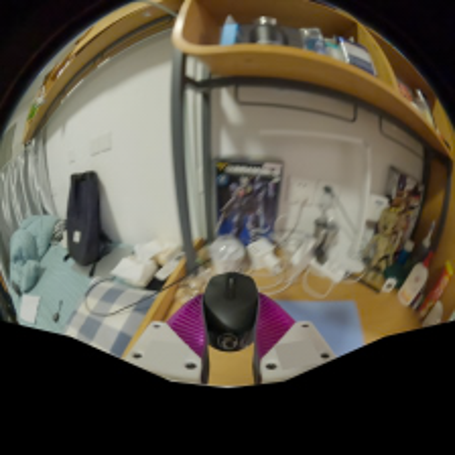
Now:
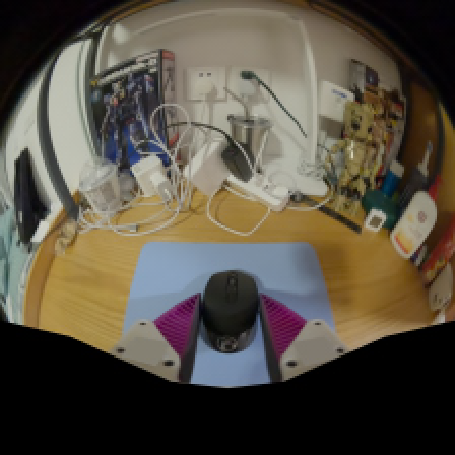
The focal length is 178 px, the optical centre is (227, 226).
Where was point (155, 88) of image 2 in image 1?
[275, 194]
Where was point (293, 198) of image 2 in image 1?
[346, 274]
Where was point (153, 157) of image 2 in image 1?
[264, 242]
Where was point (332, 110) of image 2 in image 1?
[373, 214]
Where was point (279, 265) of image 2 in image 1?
[339, 312]
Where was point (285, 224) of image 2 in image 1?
[341, 291]
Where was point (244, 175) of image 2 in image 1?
[322, 262]
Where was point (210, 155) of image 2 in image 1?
[308, 251]
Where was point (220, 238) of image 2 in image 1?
[310, 299]
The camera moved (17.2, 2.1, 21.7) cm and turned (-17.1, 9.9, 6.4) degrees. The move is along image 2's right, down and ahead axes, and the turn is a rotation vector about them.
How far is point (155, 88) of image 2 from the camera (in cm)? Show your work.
Same point in image 1: (275, 194)
Lens distortion: too large to triangulate
Depth ≈ 23.7 cm
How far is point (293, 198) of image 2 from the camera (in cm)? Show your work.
Same point in image 1: (346, 274)
Lens distortion: too large to triangulate
Depth ≈ 32.4 cm
